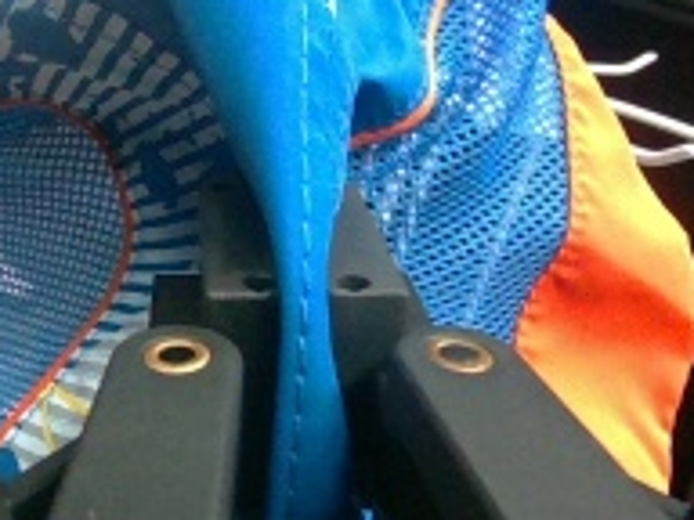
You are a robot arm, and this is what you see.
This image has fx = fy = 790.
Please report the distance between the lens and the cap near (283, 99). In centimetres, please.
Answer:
8.8
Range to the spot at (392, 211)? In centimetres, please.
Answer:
13.6
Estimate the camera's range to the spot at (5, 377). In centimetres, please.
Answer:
11.9
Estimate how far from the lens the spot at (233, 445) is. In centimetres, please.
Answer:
6.4
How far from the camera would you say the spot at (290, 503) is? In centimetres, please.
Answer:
8.2
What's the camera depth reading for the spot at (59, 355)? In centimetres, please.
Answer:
11.6
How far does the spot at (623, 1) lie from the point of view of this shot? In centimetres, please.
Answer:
117.2
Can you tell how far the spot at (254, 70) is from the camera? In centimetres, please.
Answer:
8.8
